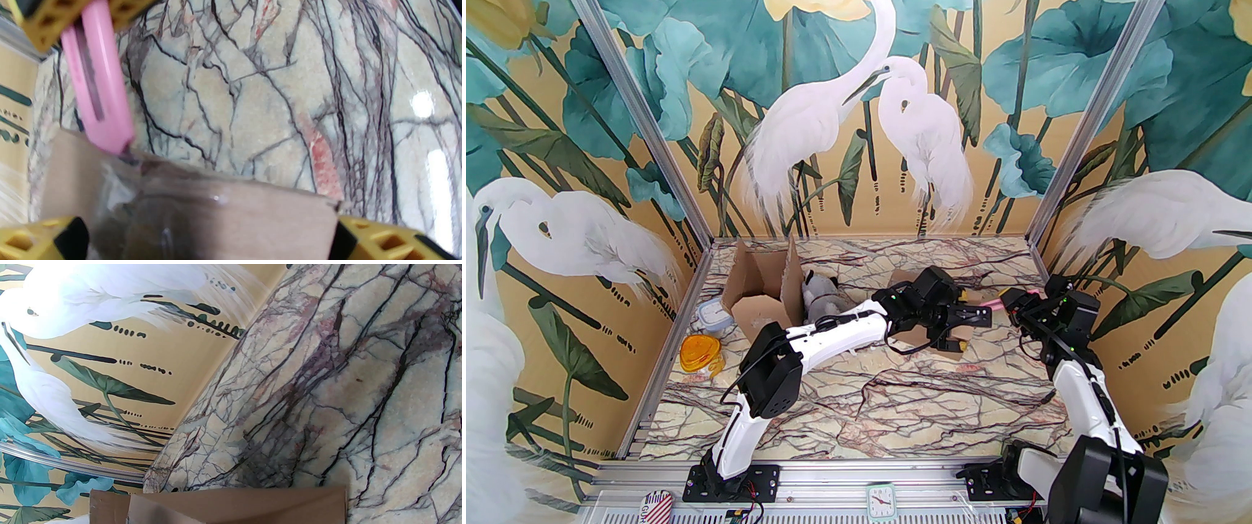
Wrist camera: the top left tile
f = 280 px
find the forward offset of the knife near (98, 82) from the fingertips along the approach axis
Roughly 3.1 cm.
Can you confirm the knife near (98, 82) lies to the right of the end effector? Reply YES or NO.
NO.
